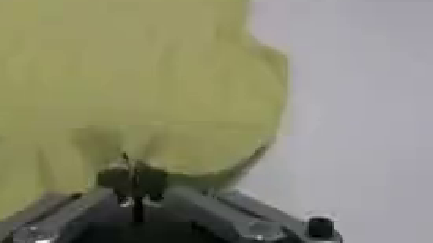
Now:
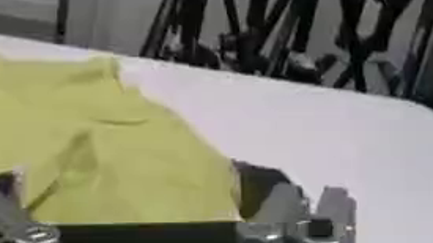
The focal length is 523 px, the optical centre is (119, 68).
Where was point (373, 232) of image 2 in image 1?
[329, 23]
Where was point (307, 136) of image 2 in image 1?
out of view
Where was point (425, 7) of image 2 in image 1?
out of view
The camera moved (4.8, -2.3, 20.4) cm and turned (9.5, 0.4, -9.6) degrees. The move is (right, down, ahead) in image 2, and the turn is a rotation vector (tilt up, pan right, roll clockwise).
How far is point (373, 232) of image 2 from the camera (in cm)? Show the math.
Same point in image 1: (329, 23)
Lens distortion: small
Corrected for the turn = (329, 23) rotated by (-9.5, -0.4, 9.6) degrees = (323, 145)
Disparity in y = 145 - 232 = -87 px
Pixels from centre = 145 - 68 = 77 px
Depth = (focal length · move down - pixels from centre · move ahead) / disparity = (523 · (-2.3) - 77 · 20.4) / (-87) = (-1202.9 - 1570.8) / (-87) = -2773.7 / (-87) = 31.9 cm
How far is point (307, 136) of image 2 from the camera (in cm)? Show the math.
Same point in image 1: out of view, so can't triangulate
Depth ≈ 43.6 cm
